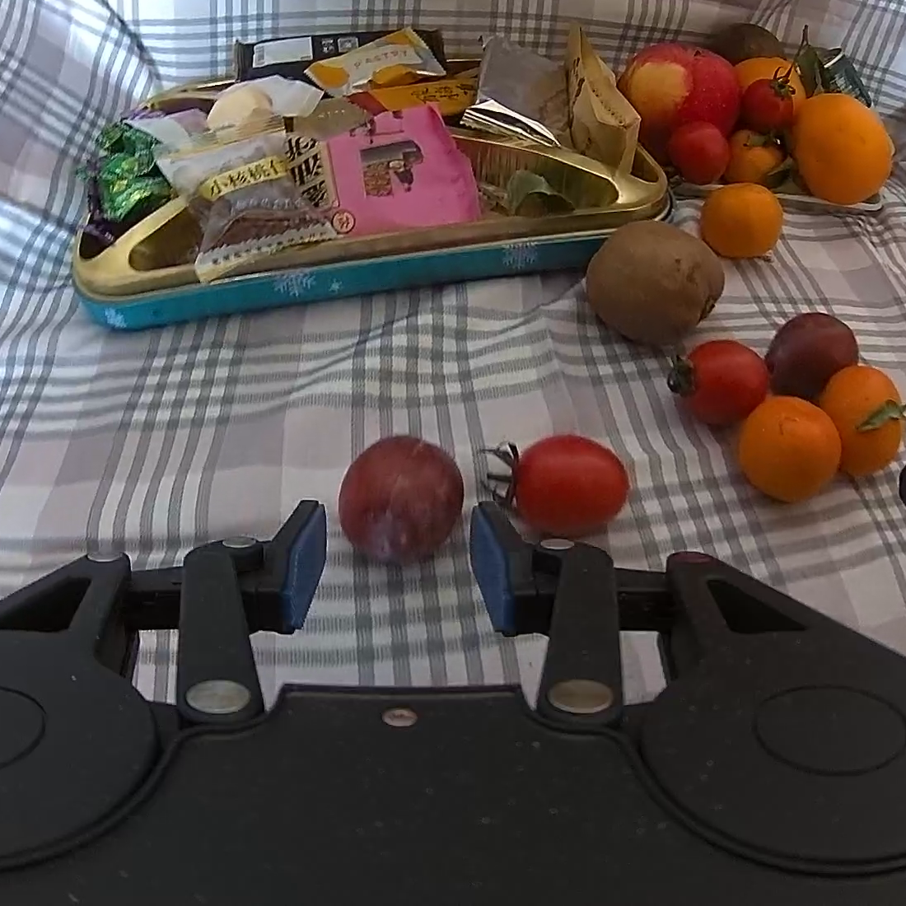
Q: If this picture were rotated 180 degrees, would the small red tomato at pixel (x=570, y=484) end up to the right or left of the dark plum at pixel (x=401, y=509)?
A: left
Q: In this photo, which edge of the small red tomato at pixel (x=570, y=484) faces toward the dark plum at pixel (x=401, y=509): right or left?
A: left
